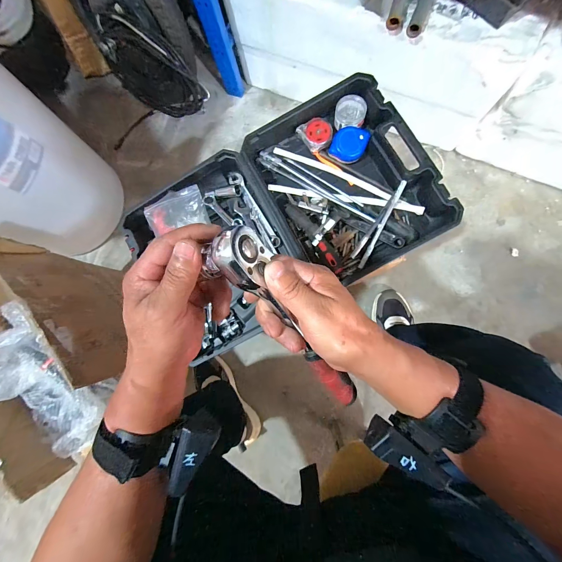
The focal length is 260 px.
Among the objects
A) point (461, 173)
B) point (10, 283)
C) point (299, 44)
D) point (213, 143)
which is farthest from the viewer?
point (213, 143)

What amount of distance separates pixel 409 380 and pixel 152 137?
990 mm

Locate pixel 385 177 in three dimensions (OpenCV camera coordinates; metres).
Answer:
(0.207, -0.203, 0.519)

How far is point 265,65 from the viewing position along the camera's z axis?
75.5 centimetres

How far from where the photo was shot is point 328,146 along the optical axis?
20.89 inches

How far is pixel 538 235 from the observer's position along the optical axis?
28.52 inches

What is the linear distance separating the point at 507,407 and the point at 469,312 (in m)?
0.596

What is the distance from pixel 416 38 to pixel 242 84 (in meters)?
0.519

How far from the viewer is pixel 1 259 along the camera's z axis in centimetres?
47.6

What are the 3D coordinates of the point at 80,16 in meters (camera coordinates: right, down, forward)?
(-0.567, -0.749, 0.746)

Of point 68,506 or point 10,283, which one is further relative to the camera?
point 10,283

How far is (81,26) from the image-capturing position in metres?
0.769

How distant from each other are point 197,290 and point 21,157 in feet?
1.780

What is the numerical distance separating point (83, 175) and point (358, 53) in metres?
0.790

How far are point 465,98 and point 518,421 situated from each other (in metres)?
0.712

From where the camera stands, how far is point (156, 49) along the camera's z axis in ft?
2.305

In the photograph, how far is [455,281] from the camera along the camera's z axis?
2.368 feet

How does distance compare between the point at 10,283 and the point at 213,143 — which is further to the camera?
the point at 213,143

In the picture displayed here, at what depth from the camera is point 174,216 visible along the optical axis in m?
0.524

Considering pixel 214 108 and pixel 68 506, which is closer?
pixel 68 506

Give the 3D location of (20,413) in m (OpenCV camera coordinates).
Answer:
(-0.488, 0.248, 0.494)

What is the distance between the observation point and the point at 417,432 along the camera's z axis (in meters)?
0.225

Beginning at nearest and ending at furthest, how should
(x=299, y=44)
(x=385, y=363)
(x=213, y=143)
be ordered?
(x=385, y=363), (x=299, y=44), (x=213, y=143)
